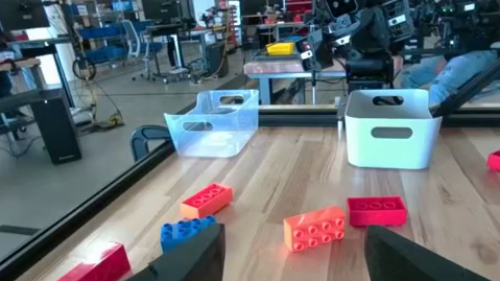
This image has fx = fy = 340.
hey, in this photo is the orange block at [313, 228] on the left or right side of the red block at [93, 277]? right
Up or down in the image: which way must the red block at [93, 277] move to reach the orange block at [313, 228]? up
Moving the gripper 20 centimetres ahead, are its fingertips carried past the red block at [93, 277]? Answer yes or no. yes
